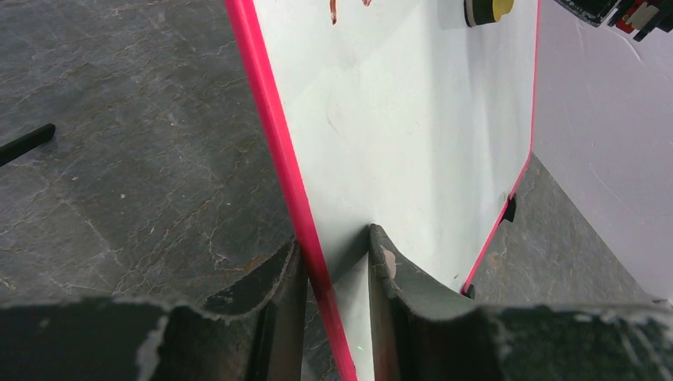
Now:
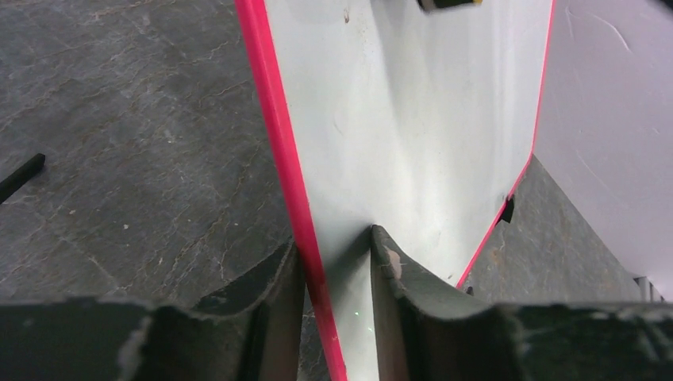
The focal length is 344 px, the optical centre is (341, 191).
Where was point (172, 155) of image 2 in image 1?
[173, 136]
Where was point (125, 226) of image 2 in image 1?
[122, 196]
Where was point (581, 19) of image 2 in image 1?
[591, 31]
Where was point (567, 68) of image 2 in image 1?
[578, 80]
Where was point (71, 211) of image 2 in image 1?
[74, 178]
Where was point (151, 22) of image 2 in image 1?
[165, 19]
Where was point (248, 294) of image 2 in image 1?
on the gripper
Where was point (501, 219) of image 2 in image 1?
[504, 224]
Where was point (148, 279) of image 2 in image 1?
[138, 245]
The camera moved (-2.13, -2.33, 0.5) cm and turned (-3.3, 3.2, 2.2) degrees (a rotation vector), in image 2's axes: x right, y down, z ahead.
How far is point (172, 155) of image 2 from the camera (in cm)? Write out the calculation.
Match in image 1: (173, 136)
Lens distortion: small
Corrected for the turn = (173, 136) rotated by (3.3, -3.2, -2.2) degrees = (144, 121)
Parallax in y = 121 - 155 = -34 px
Pixels from centre = 121 - 191 = -70 px
Depth = (focal length * move down - pixels from centre * move ahead) / parallax = (344 * (-2.33) - (-70) * 0.5) / (-34) = (-801.52 - (-35)) / (-34) = -766.52 / (-34) = 22.5 cm
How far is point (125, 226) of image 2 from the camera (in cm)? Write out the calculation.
Match in image 1: (122, 196)
Lens distortion: small
Corrected for the turn = (122, 196) rotated by (3.3, -3.2, -2.2) degrees = (94, 185)
Parallax in y = 185 - 226 = -41 px
Pixels from centre = 185 - 191 = -6 px
Depth = (focal length * move down - pixels from centre * move ahead) / parallax = (344 * (-2.33) - (-6) * 0.5) / (-41) = (-801.52 - (-3)) / (-41) = -798.52 / (-41) = 19.5 cm
